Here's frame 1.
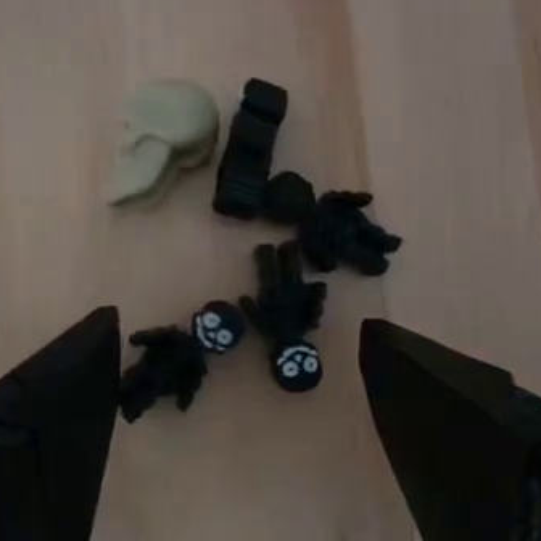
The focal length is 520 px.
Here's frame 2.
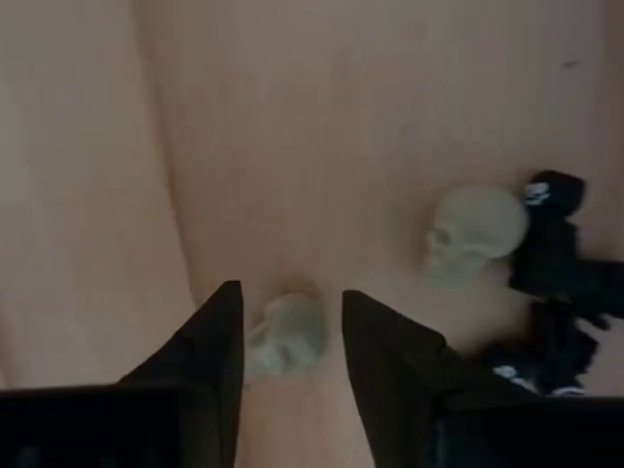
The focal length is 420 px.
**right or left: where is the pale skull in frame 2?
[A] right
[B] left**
[A]

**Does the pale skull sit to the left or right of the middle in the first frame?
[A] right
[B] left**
[B]

